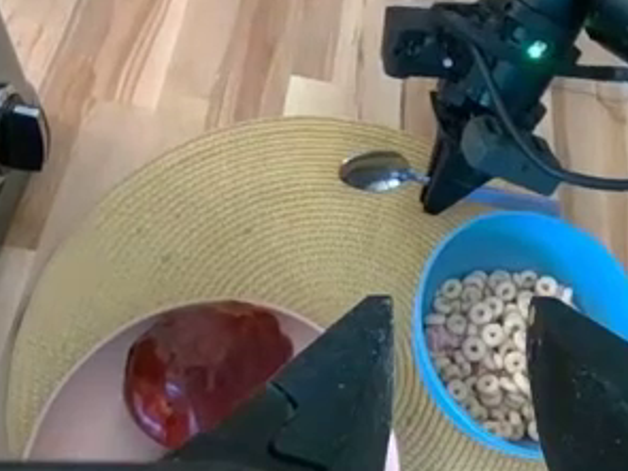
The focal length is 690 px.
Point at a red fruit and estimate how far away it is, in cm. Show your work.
Position in the image: (216, 350)
Edges: (133, 414), (265, 309)
Apparent size = √((265 - 133)² + (414 - 309)²) = 169 px
True size ≈ 8.6 cm
Distance = focal length · true size / apparent size = 690 · 8.6 / 169 = 35.1 cm
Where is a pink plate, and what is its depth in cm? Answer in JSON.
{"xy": [88, 429], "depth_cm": 37.0}
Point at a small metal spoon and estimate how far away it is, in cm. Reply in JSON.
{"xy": [375, 171], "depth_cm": 49.9}
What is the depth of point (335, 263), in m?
0.471
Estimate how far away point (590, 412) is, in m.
0.079
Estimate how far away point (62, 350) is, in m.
0.398
